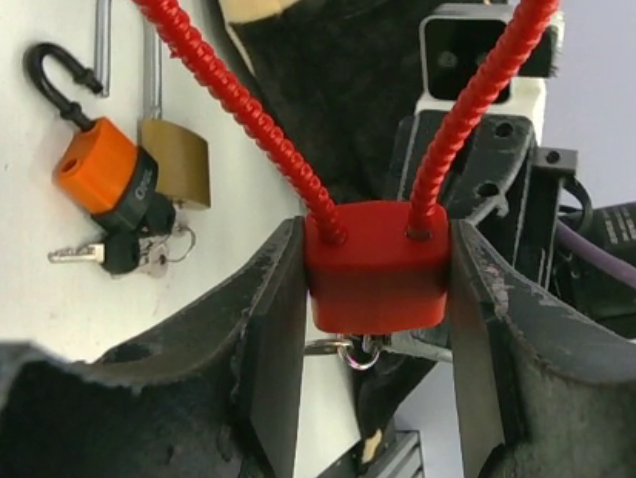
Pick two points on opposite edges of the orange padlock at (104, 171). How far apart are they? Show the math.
Actual span ~ 10.6 cm
Endpoints: (25, 55), (148, 234)
Apparent span = sqrt((148 - 25)**2 + (234 - 55)**2) = 217 px
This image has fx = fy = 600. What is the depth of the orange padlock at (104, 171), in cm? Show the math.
Depth = focal length * actual span / apparent span = 600 * 10.6 / 217 = 29.3 cm
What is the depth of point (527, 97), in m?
0.274
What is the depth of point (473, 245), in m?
0.123
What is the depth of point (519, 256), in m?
0.239
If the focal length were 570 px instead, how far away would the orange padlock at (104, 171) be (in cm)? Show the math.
Depth = focal length * actual span / apparent span = 570 * 10.6 / 217 = 27.8 cm
